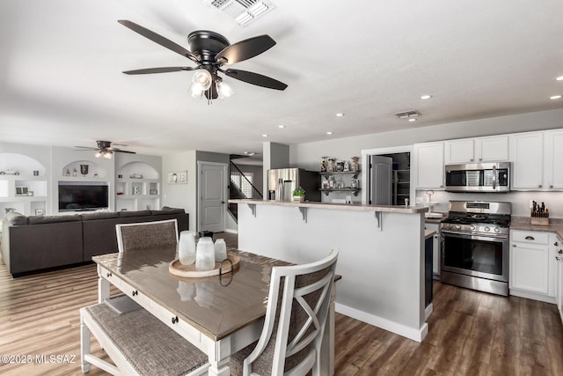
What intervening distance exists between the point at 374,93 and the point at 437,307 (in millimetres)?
2551

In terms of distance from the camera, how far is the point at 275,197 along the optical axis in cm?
609

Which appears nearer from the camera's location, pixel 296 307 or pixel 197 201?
pixel 296 307

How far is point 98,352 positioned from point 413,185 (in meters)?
4.72

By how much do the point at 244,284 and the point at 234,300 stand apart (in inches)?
8.6

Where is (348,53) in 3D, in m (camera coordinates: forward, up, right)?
(2.14, 1.06, 0.53)

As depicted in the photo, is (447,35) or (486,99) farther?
(486,99)

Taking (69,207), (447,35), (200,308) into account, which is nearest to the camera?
(200,308)

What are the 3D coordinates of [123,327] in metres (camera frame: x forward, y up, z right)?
(1.67, -0.85, -0.97)

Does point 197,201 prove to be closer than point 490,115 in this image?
No

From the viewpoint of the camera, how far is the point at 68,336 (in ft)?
8.14

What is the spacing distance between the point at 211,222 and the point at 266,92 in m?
5.76

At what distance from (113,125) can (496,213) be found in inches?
242

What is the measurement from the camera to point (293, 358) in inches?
53.1

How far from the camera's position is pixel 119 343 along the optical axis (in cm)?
149

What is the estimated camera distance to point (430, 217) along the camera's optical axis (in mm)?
4137

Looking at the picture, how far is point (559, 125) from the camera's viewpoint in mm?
3609

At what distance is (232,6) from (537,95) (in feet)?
11.5

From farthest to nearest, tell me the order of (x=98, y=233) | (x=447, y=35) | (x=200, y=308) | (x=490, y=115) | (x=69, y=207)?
1. (x=69, y=207)
2. (x=98, y=233)
3. (x=490, y=115)
4. (x=447, y=35)
5. (x=200, y=308)

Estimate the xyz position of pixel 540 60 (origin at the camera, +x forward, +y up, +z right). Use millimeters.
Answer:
(2234, 1048, 2129)

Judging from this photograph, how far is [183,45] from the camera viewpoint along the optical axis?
80.3 inches

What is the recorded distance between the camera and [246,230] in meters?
4.04

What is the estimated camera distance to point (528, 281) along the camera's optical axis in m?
3.29
